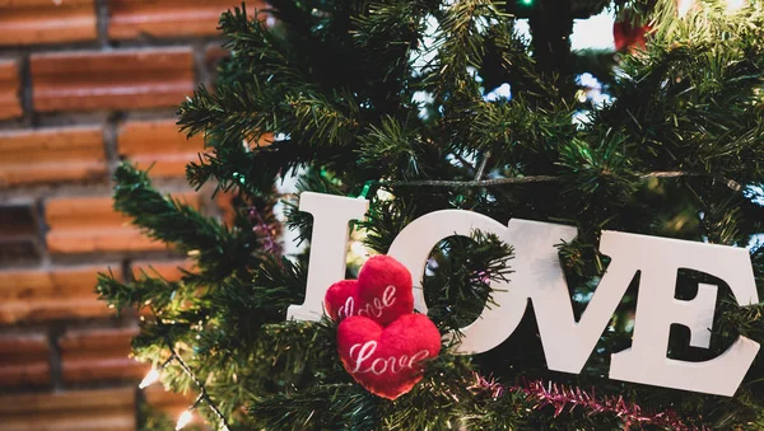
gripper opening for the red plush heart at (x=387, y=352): 2.6 inches.
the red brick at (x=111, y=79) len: 7.5 inches.
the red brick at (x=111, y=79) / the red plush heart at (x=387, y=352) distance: 25.3 inches.
